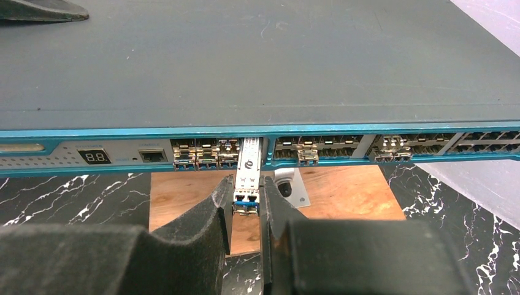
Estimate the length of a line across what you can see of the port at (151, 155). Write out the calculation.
Actual span: about 1.6 cm
Edge pixels: (140, 156), (166, 155)
Apparent span = sqrt((166 - 140)^2 + (156 - 155)^2) = 26 px
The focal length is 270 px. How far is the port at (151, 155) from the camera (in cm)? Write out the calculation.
Distance from the camera = focal length * actual span / apparent span = 270 * 1.6 / 26 = 16.6 cm
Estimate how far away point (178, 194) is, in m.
0.453
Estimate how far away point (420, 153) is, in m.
0.197
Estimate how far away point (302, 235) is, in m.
0.033
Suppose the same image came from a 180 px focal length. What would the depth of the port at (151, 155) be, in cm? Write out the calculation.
Distance from the camera = focal length * actual span / apparent span = 180 * 1.6 / 26 = 11.1 cm
